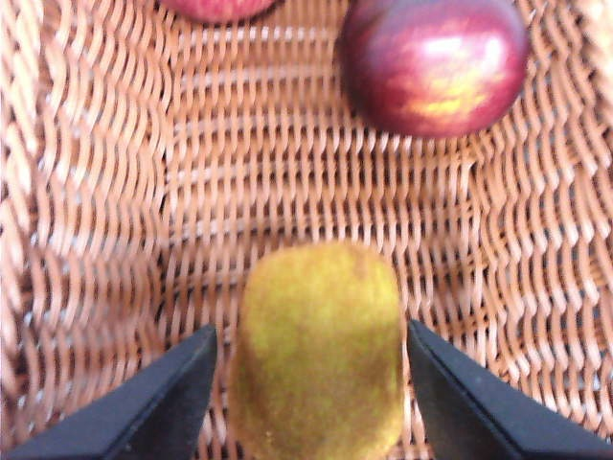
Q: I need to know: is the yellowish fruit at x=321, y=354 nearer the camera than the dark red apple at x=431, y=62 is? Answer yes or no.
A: yes
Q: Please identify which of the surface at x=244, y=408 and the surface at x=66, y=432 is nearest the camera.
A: surface at x=66, y=432
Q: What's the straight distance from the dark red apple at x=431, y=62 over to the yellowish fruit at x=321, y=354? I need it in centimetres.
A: 9.8
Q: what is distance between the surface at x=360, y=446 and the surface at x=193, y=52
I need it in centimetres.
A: 16.8
